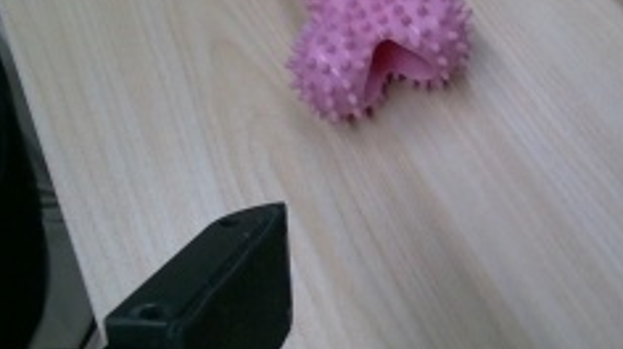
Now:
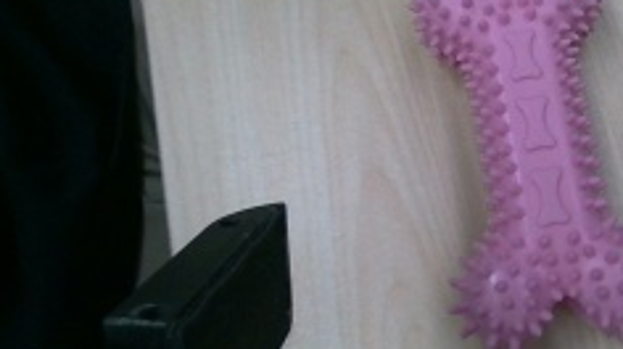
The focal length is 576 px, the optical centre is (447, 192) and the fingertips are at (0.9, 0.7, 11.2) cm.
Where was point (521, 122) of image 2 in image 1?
out of view
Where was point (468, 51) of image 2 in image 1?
out of view
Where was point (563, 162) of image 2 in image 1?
out of view
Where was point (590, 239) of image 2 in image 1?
out of view
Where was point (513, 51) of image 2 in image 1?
out of view
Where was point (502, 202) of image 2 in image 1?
out of view
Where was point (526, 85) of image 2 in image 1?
out of view
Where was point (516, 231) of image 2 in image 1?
[328, 6]
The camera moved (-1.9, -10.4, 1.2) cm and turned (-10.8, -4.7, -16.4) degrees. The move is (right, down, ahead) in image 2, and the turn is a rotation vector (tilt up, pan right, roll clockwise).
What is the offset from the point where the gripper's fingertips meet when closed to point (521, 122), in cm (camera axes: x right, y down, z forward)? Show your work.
Same point in image 1: out of view, so can't triangulate
Depth by eye ≈ 15.7 cm
Right of the camera = (x - centre x) * depth / focal length = (521 - 447) * 15.7 / 576 = 2.0 cm
Down from the camera = (y - centre y) * depth / focal length = (122 - 192) * 15.7 / 576 = -1.9 cm
From the fingertips = (right, down, depth) - fingertips = (2.0, -1.9, 15.7) - (0.9, 0.7, 11.2) = (1.1, -2.6, 4.5) cm
Would closing now pinch that exact spot? no
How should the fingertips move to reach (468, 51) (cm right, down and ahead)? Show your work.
Same point in image 1: out of view, so can't triangulate
Depth by eye ≈ 16.9 cm
Right of the camera = (x - centre x) * depth / focal length = (468 - 447) * 16.9 / 576 = 0.6 cm
Down from the camera = (y - centre y) * depth / focal length = (51 - 192) * 16.9 / 576 = -4.1 cm
From the fingertips = (right, down, depth) - fingertips = (0.6, -4.1, 16.9) - (0.9, 0.7, 11.2) = (-0.3, -4.8, 5.7) cm
Would closing now pinch that exact spot? no
